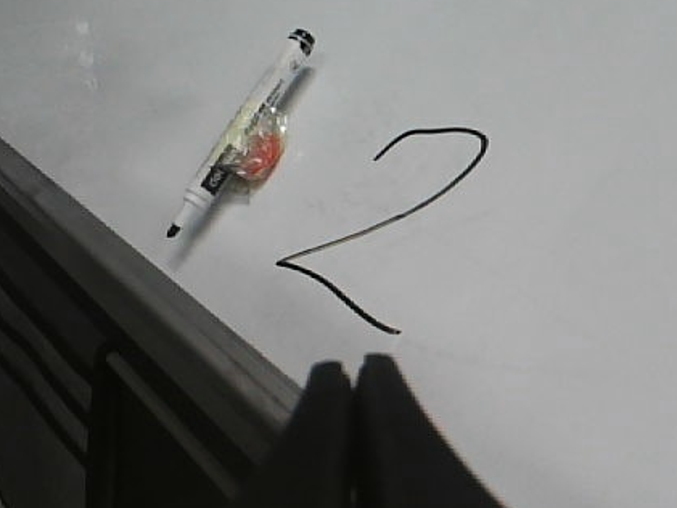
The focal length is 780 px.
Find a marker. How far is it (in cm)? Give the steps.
Location: (209, 180)
Opposite edges: (172, 237), (307, 32)
Size in the image = √((307 - 172)² + (237 - 32)²) = 245 px
Real size ≈ 13.6 cm
Depth = focal length × real size / size in the image = 780 × 13.6 / 245 = 43.3 cm
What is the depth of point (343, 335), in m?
0.349
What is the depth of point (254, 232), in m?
0.412
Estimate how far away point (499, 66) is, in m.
0.391
